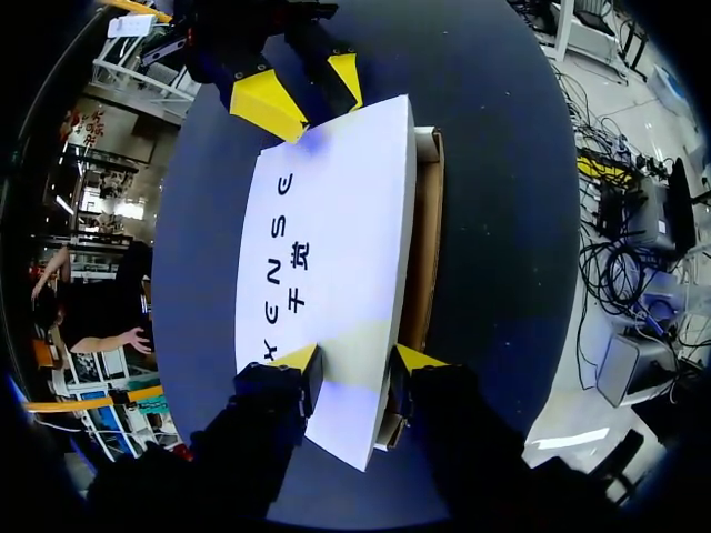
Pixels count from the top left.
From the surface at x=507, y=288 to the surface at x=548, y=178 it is 8 centimeters.
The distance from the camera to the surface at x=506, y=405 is 12 centimeters.
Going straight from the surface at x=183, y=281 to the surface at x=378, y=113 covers 36 centimeters.
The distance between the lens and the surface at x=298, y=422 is 7 centimeters.
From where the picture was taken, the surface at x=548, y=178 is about 11 centimeters away.
